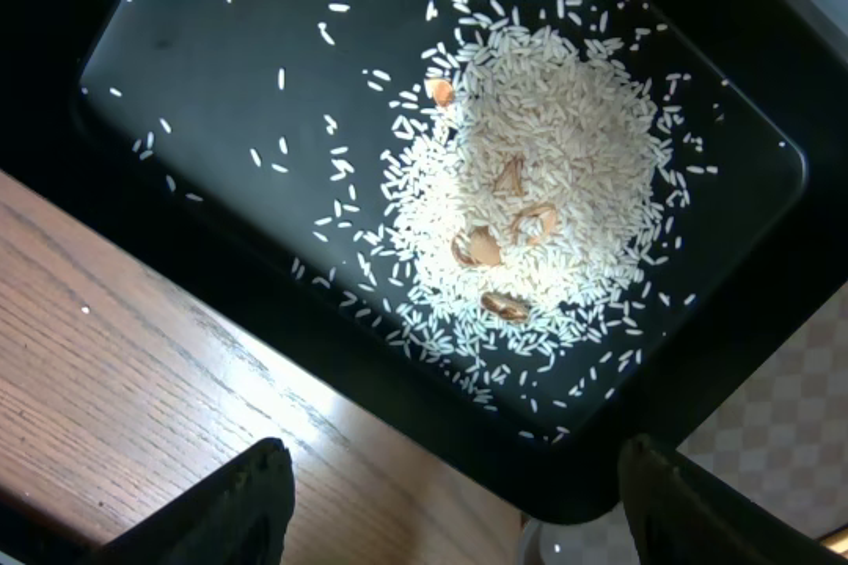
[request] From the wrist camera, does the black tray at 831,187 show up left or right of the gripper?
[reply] Going by the photo, right.
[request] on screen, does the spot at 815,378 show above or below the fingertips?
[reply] The spot at 815,378 appears above the fingertips in the image.
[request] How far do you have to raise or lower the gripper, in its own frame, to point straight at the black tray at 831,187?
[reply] You need 2.0 cm up.
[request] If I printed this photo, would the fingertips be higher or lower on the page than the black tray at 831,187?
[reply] The fingertips are lower in the photo.
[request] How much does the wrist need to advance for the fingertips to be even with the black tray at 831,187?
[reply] That'd be 12.1 cm.
